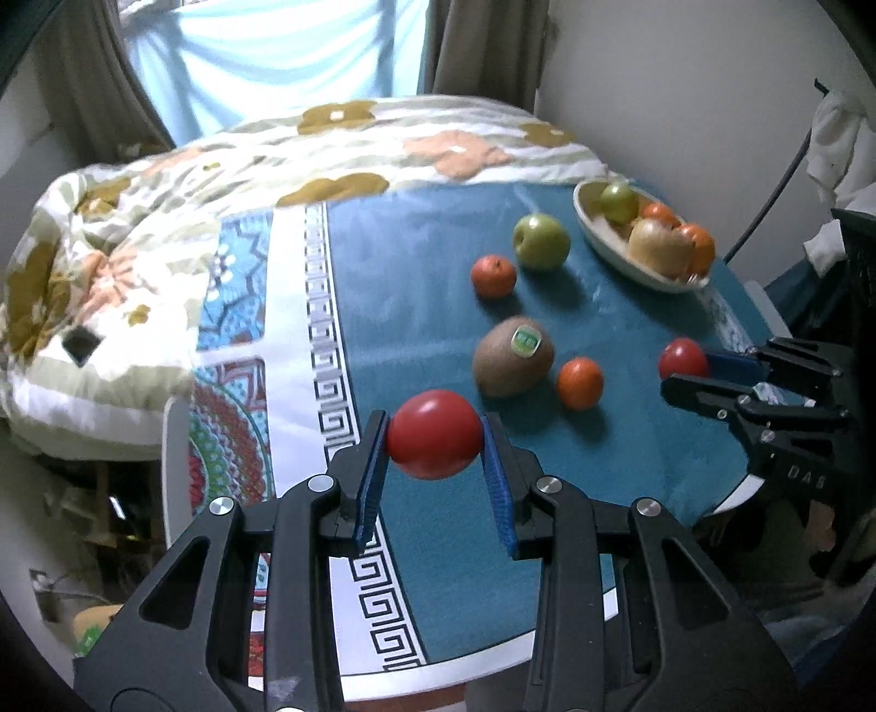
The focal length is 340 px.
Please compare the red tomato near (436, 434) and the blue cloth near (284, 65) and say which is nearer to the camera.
The red tomato
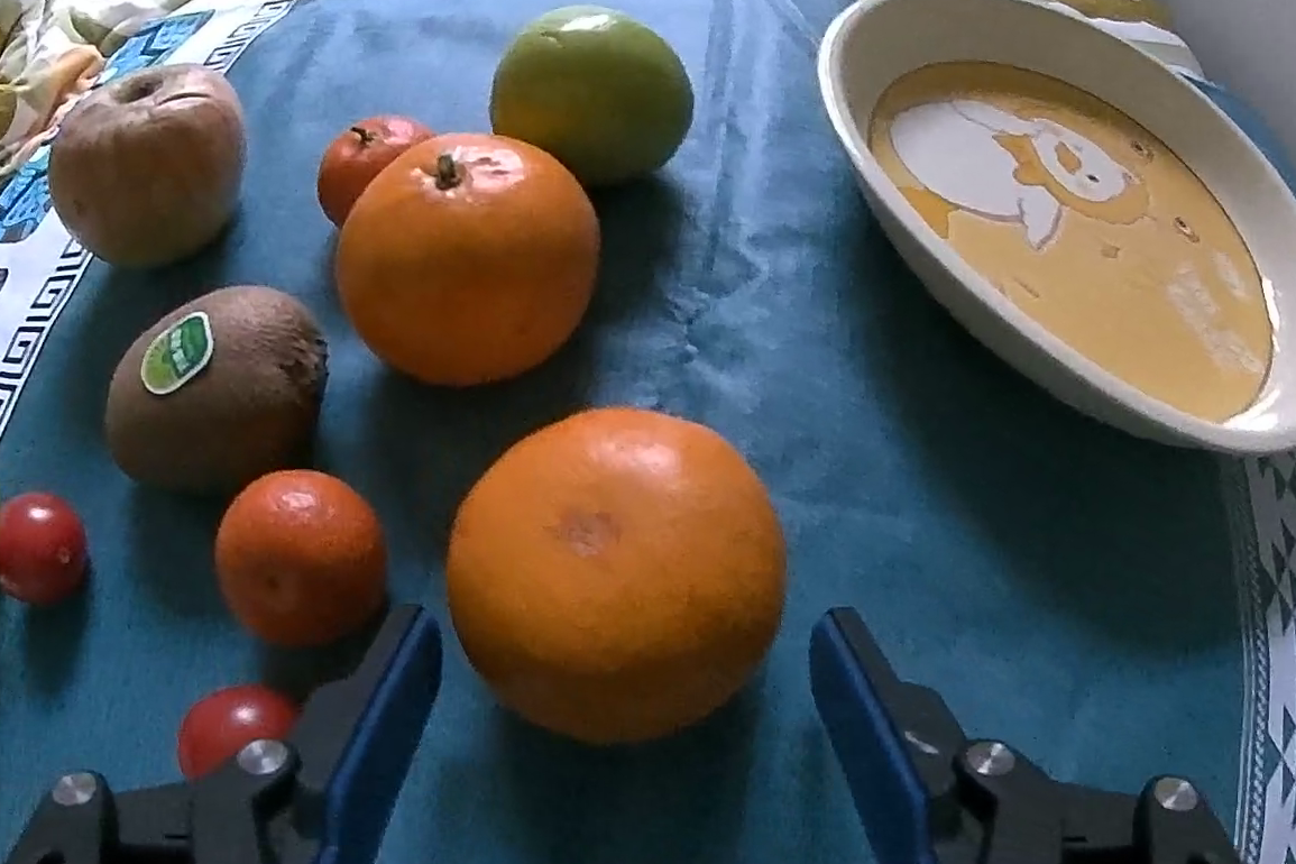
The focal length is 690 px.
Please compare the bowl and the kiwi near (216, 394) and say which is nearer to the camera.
The kiwi
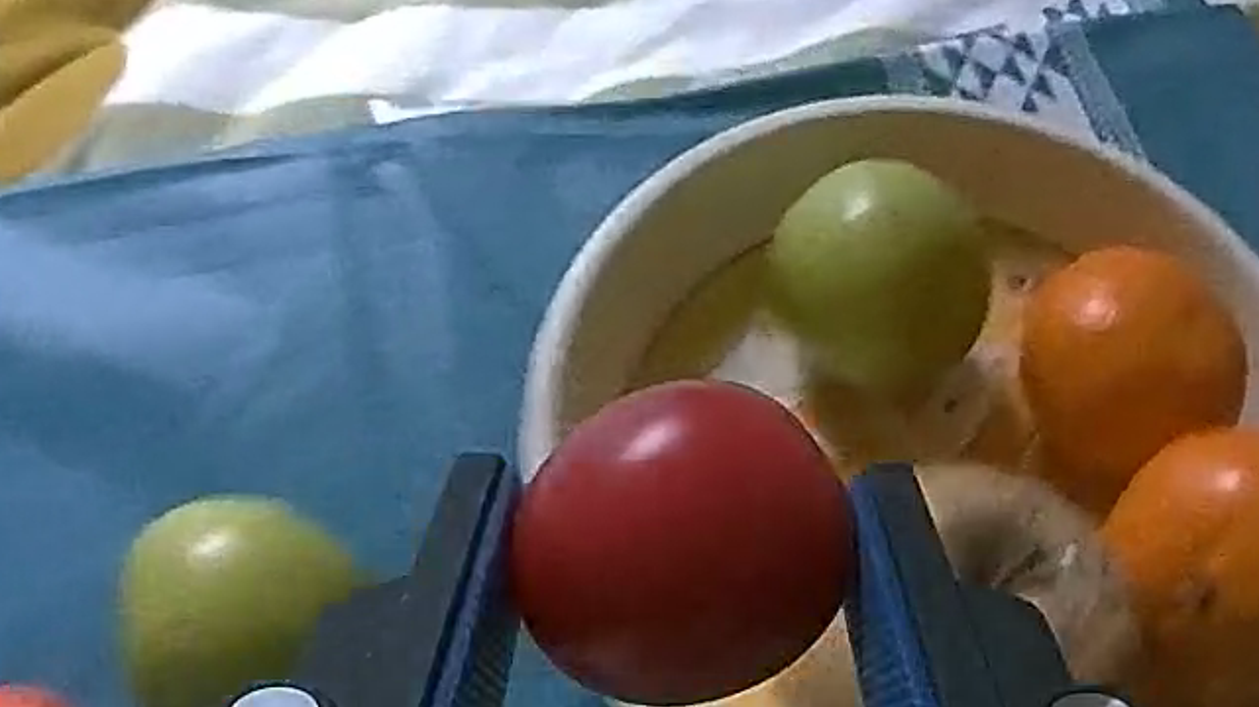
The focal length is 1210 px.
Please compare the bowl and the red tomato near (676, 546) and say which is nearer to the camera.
The red tomato
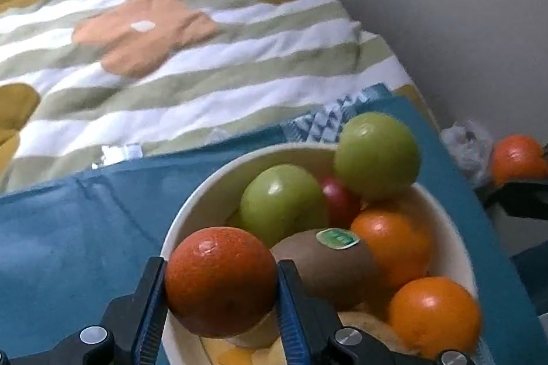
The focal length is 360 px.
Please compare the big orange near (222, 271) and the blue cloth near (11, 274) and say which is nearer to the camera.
The big orange
